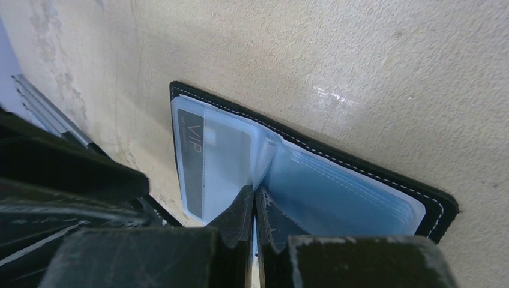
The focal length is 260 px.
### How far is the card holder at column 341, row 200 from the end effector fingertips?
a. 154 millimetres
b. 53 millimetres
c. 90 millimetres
b.

